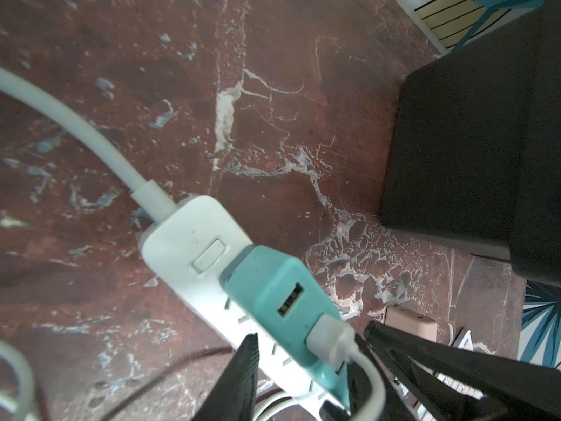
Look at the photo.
<question>At what distance from the camera does the surface at column 389, row 398 appear (centimeters)? A rough figure will do. Number only.</question>
<answer>6</answer>
<question>Estimate the real-world distance between the surface at column 20, row 263 and the surface at column 389, row 398. Give it in centimeters. A rough figure will do. Number only.</question>
<answer>15</answer>
<question>From the camera's point of view, which is nearer: the surface at column 97, row 274 or the surface at column 302, row 321?</question>
<answer>surface at column 302, row 321</answer>
